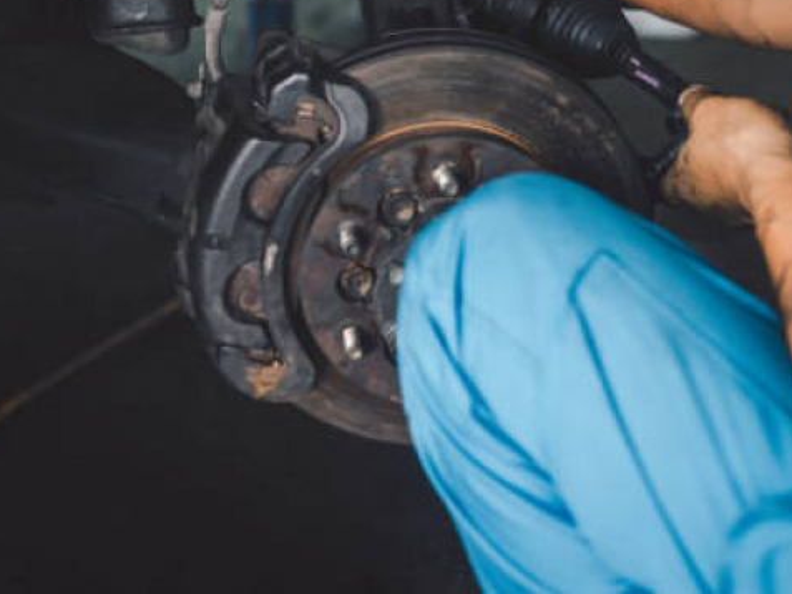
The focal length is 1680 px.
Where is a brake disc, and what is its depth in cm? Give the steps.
Position in the image: (369, 208)
Edge pixels: (210, 347), (538, 58)
Size in the image = √((538 − 210)² + (347 − 58)²) = 437 px
Physical size ≈ 28.0 cm
Depth = focal length × physical size / size in the image = 1680 × 28.0 / 437 = 107.6 cm
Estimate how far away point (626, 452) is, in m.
0.808
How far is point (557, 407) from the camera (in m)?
0.827
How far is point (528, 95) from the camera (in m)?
1.092
